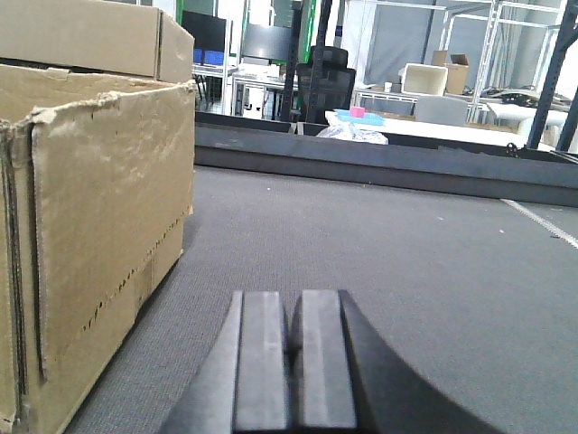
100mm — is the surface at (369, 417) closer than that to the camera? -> Yes.
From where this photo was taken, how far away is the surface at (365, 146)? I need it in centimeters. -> It's about 88.2cm away.
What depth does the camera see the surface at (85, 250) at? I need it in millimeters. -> Depth: 251mm.
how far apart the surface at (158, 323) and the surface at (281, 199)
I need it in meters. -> About 0.394m.
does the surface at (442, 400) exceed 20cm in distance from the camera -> No.
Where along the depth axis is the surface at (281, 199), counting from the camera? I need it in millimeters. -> Approximately 753mm.
